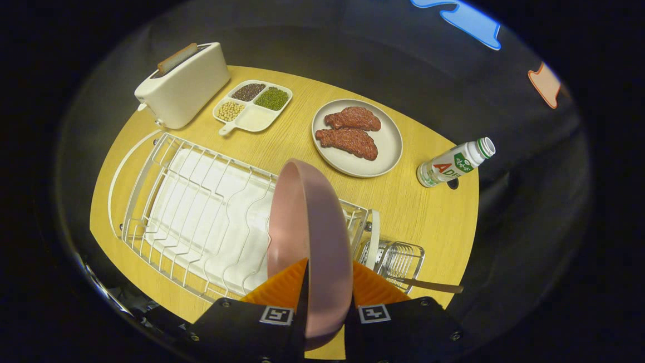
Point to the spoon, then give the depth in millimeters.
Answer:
(432, 285), 176 millimeters

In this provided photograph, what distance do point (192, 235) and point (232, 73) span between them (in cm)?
53.1

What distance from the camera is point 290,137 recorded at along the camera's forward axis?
369 mm

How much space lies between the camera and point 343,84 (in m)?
0.458

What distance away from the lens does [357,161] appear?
368mm

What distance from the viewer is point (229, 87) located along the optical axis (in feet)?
1.307

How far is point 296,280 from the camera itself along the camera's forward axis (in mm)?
96

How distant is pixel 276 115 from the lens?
1.206 feet

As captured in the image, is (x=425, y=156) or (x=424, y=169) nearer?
(x=424, y=169)

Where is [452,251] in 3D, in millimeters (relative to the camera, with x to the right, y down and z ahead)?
(325, 196, 337)

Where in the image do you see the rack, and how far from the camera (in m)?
(198, 215), 0.274 m

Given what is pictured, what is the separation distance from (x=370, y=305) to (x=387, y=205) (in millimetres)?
298

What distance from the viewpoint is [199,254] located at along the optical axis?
25.0 cm

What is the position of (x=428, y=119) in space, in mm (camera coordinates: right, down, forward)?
(318, -218, 458)

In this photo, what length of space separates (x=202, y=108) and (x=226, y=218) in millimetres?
336

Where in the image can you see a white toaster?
[183, 87]

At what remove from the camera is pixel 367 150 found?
36.8 cm

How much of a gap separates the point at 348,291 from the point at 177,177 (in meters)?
0.382

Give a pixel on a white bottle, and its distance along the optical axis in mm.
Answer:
(454, 162), 272 mm

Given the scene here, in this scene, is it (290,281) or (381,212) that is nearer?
(290,281)

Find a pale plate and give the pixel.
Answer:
(387,142)

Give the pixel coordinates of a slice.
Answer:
(177, 58)

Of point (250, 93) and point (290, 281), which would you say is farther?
point (250, 93)
